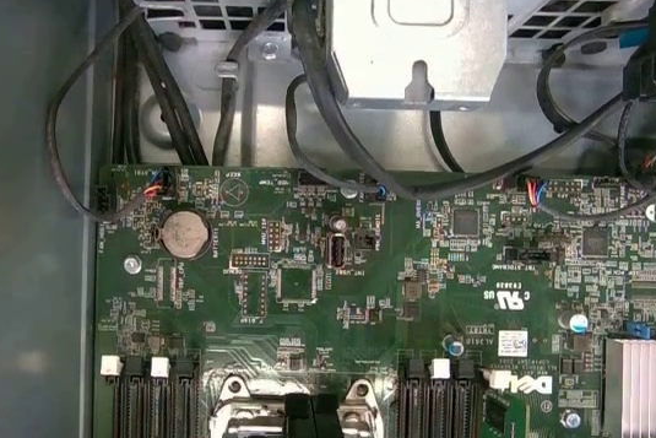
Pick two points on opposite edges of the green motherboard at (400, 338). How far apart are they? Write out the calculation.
Physical size: about 22.6 cm
Opposite edges: (96, 326), (607, 347)
Size in the image = sqrt((607 - 96)^2 + (347 - 326)^2) = 511 px
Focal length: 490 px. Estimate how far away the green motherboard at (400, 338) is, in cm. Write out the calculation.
Depth = focal length * physical size / size in the image = 490 * 22.6 / 511 = 21.7 cm
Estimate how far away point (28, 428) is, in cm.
16.6
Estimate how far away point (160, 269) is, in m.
0.214
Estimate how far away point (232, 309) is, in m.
0.214
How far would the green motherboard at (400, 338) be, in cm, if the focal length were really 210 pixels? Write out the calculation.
Depth = focal length * physical size / size in the image = 210 * 22.6 / 511 = 9.3 cm
